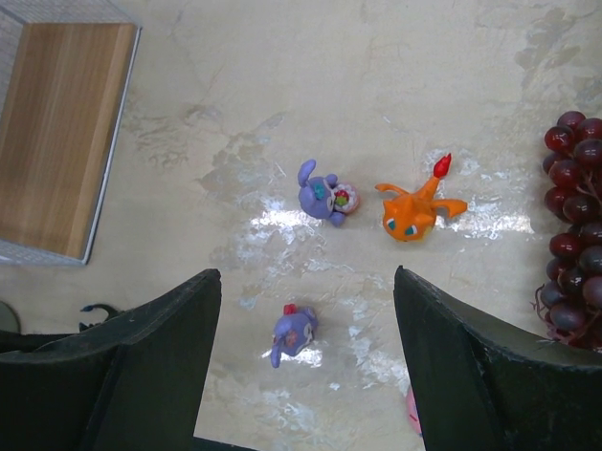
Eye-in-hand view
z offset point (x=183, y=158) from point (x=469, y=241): 0.10 m
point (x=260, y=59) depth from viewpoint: 0.41 m
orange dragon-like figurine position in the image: (x=413, y=212)
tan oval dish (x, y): not in view
